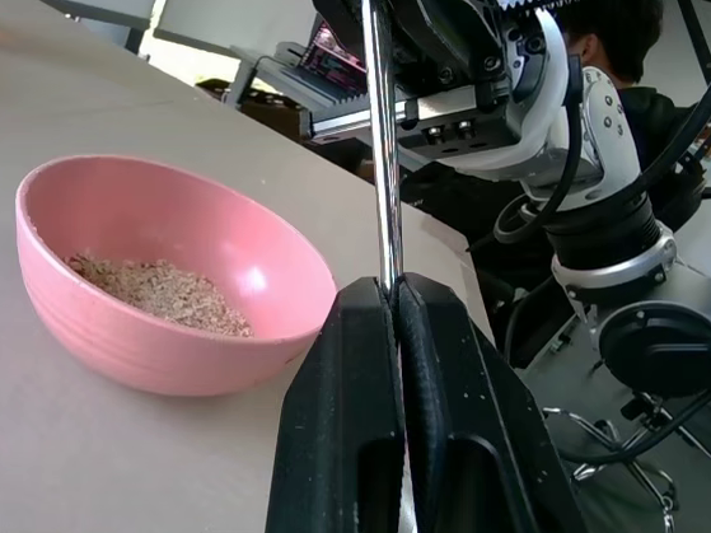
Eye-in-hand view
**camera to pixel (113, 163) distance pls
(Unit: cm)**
24.3 cm.

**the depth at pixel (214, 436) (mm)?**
195 mm.

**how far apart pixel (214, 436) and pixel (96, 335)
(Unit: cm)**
6.2 cm.

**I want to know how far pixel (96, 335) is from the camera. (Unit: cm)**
16.4 cm.

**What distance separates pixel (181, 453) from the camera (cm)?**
18.2 cm.

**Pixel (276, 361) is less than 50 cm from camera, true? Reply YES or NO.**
YES.

